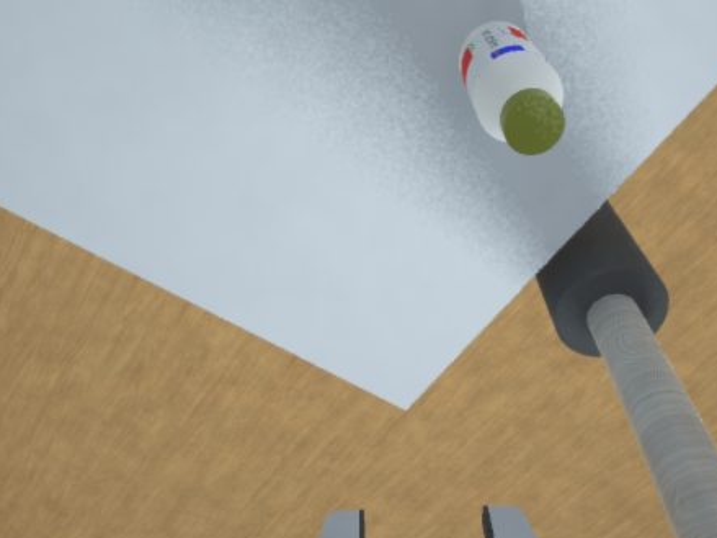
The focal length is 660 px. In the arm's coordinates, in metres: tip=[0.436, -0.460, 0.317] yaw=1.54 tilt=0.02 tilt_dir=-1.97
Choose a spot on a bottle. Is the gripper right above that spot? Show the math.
Bottle: pixel (513, 87)
Spot straight below the gripper: (388, 57)
Offset right in the picture ≈ 0.061 m
Offset up in the picture ≈ 0.012 m, after correcting for the viewing angle (in raw pixels, the point is below the landing spot)
Picture right, in the arm's axes = (cos(yaw), sin(yaw)) = (cos(1.54), sin(1.54)) = (0.031, 1.000)
Picture up, in the arm's axes = (-sin(yaw), cos(yaw)) = (-1.000, 0.031)
Move = offset right × picture right + offset up × picture up = 0.061 × (0.031, 1.000) + 0.012 × (-1.000, 0.031) = (-0.010, 0.061) m
Goal = tip + move = (0.436, -0.460) + (-0.010, 0.061) = (0.426, -0.399) m
Length of the move = √((-0.010)² + 0.061²) = 0.062 m
Lined up (within 0.02 m)? 0.062 ≥ 0.02, so no
